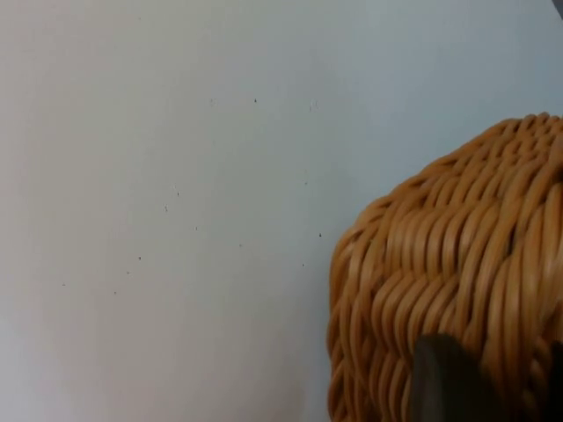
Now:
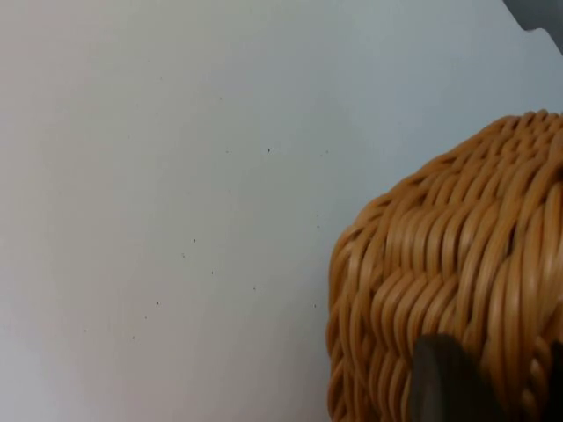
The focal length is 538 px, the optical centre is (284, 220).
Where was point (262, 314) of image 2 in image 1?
[246, 270]
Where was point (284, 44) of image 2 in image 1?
out of view
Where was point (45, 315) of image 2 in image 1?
[18, 266]
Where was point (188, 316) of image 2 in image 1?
[169, 271]
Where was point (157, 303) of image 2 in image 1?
[137, 257]
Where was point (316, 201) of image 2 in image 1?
[302, 156]
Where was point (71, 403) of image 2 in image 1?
[48, 357]
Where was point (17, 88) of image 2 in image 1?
out of view
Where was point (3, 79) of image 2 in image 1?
out of view
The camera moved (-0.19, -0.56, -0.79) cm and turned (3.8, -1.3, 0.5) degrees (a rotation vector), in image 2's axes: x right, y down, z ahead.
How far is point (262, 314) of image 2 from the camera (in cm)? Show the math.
Same point in image 1: (246, 270)
Lens distortion: small
Corrected for the turn = (246, 270) rotated by (-3.8, 1.3, -0.5) degrees = (259, 306)
Parallax in y = 306 - 314 = -8 px, too small to triangulate
Depth by eye ≈ 31.0 cm
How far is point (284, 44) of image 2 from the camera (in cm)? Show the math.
Same point in image 1: out of view, so can't triangulate
Depth by eye ≈ 31.9 cm
